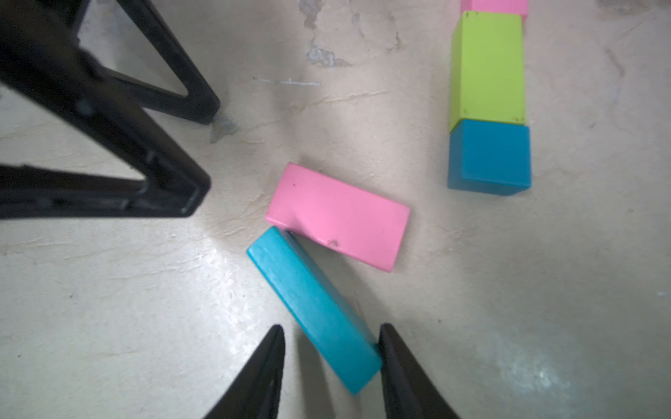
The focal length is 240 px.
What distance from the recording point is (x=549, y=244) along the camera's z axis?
0.112m

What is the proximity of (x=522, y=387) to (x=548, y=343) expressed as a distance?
0.071 feet

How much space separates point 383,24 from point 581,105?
0.385 feet

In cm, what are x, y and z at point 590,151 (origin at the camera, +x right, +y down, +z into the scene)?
(13.3, -2.7, 12.1)

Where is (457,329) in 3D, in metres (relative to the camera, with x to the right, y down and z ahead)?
(0.057, 0.051, 0.107)

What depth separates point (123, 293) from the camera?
0.117 m

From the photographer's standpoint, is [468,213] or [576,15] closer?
[468,213]

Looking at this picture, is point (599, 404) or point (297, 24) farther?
point (297, 24)

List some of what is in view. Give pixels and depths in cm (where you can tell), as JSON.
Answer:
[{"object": "loose pink block", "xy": [337, 217], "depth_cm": 10.4}, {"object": "long teal block", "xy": [312, 304]}]

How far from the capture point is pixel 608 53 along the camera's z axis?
13.2 cm

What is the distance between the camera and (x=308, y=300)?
0.293 feet

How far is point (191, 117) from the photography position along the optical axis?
0.422ft

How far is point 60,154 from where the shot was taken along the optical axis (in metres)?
0.135

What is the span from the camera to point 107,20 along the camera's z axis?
0.155 m

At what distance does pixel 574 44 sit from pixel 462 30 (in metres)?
0.072

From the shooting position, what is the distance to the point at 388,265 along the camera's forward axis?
0.101m

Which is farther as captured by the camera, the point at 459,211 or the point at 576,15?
the point at 576,15

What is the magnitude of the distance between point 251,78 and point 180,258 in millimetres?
102
